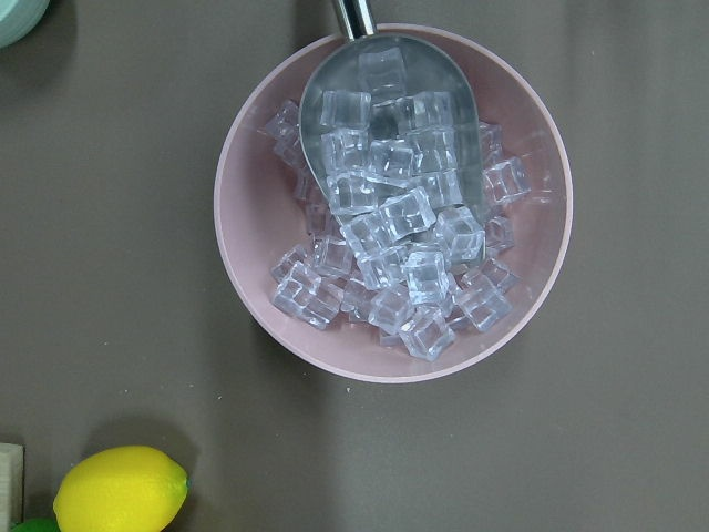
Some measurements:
Of the spot at (330,140) and the spot at (27,317), the camera is closer to the spot at (330,140).
The direct distance between the spot at (598,399) and the spot at (670,118) works out to 0.211 m.
From the lens, the spot at (270,453) is about 0.390 m away.
Between the spot at (108,194) and the spot at (521,166), the one that comes first in depth is the spot at (521,166).
The camera sees the spot at (598,399) at a depth of 0.377 m.
The vector from the spot at (330,140) to the spot at (108,194) has a length of 0.200 m.
